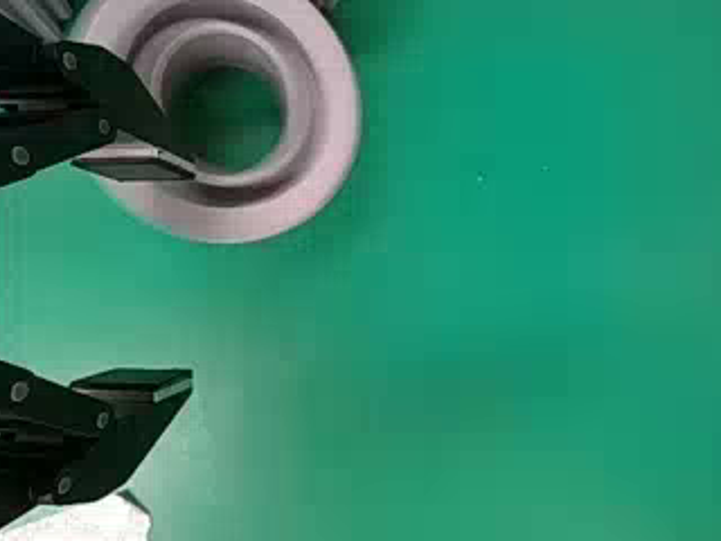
<question>Depth reading at pixel (557, 39)?</question>
<answer>27.2 cm</answer>
<question>i need the depth for pixel (221, 280)</question>
<answer>24.2 cm</answer>
<question>Distance of pixel (221, 280) relative to pixel (143, 341)?</question>
<answer>4.6 cm</answer>
<question>quick q: pixel (582, 325) under 20 cm from the cam?</question>
<answer>No</answer>
